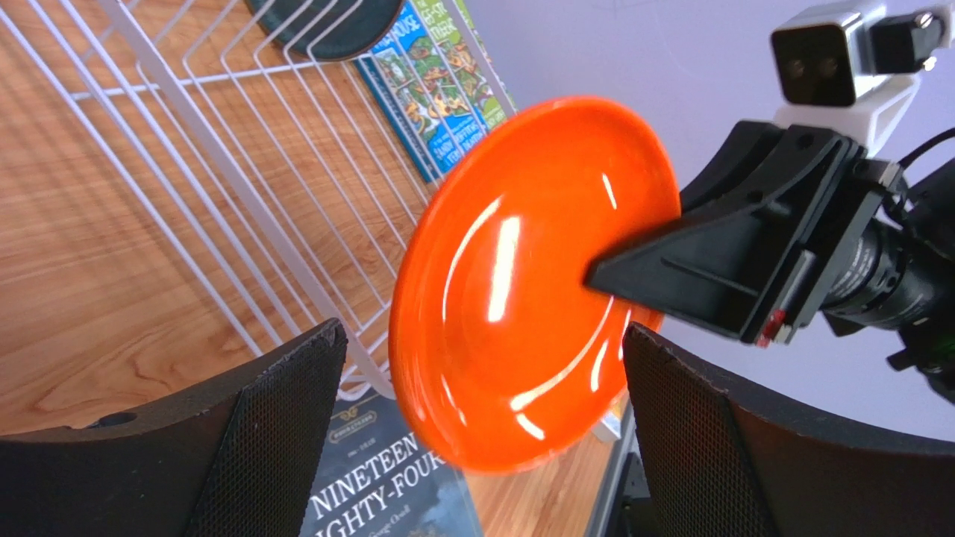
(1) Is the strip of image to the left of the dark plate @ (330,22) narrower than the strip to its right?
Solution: yes
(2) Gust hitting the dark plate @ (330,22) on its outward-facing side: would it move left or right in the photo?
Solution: right
